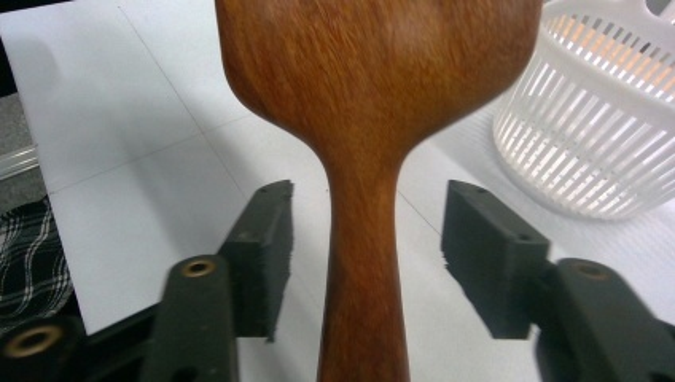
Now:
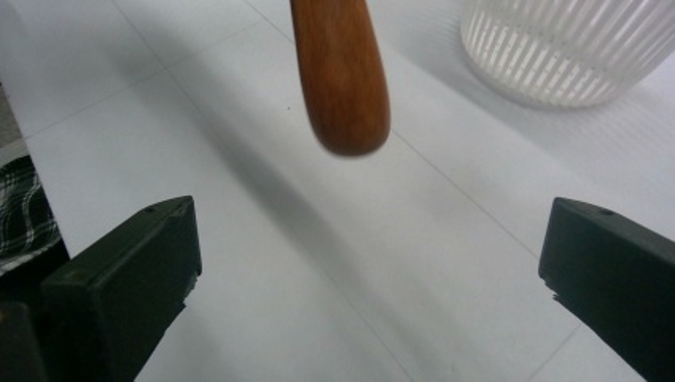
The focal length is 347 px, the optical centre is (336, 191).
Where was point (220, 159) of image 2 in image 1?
hidden
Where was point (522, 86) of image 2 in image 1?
[550, 191]
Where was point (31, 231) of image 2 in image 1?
[30, 288]
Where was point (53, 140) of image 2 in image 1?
[79, 198]
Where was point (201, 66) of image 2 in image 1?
[238, 134]
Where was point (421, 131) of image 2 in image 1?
hidden
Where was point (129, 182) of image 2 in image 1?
[158, 254]
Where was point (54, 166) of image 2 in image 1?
[78, 227]
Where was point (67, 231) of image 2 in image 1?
[86, 306]
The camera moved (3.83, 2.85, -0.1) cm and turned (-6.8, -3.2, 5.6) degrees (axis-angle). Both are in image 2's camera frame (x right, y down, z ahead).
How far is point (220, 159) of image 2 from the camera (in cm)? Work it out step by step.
Same point in image 1: hidden, so can't triangulate
Estimated depth ≈ 22.4 cm
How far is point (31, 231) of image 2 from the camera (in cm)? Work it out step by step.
Same point in image 1: (30, 288)
Lens distortion: small
With the camera's turn undone = (30, 288) rotated by (6.8, 3.2, -5.6) degrees = (79, 268)
Shift in x = 79 - 31 = 48 px
Pixels from centre = 79 - 336 = -257 px
Depth = (focal length * move right - pixels from centre * move ahead) / shift = (347 * 3.83 - (-257) * (-0.1)) / 48 = (1329.01 - 25.7) / 48 = 1303.31 / 48 = 27.2 cm
